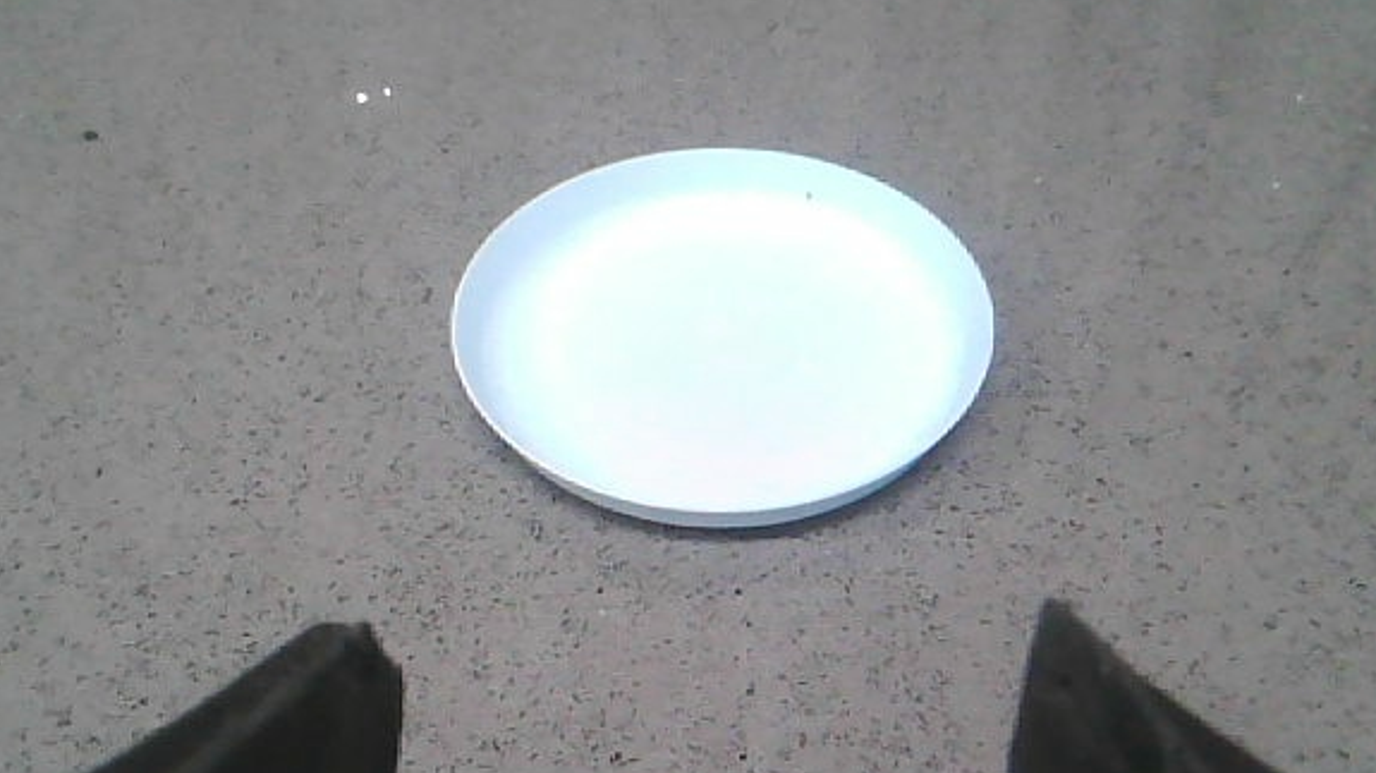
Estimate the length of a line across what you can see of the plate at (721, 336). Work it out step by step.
Real span ≈ 18.0 cm
Edges: (453, 337), (991, 337)
Span in pixels = 991 - 453 = 538 px
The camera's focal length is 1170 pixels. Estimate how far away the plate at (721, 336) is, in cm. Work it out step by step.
Depth = focal length × real span / span in pixels = 1170 × 18.0 / 538 = 39.1 cm
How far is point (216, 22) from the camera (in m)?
0.576
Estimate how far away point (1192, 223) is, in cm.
46.0
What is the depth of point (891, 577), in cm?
35.0
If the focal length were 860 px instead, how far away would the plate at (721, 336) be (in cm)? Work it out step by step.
Depth = focal length × real span / span in pixels = 860 × 18.0 / 538 = 28.8 cm
